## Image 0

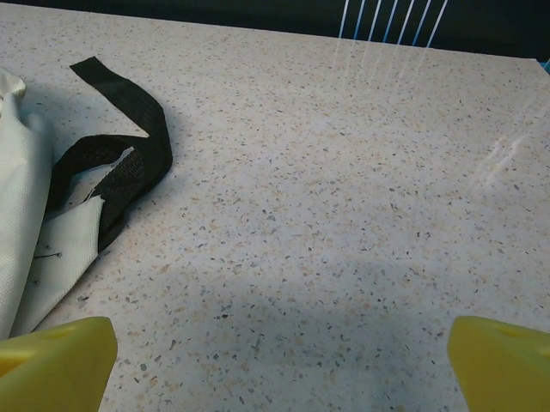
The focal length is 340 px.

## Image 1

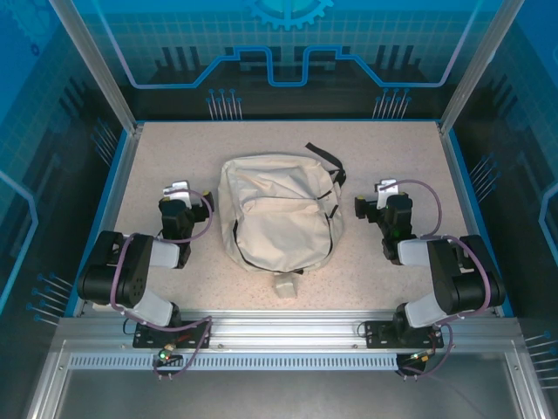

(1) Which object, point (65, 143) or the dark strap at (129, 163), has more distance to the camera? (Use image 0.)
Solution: point (65, 143)
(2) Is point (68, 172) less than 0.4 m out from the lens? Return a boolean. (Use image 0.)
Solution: true
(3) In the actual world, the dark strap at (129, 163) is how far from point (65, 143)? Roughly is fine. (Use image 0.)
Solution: roughly 0.07 m
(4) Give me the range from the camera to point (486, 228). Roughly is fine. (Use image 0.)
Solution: roughly 0.22 m
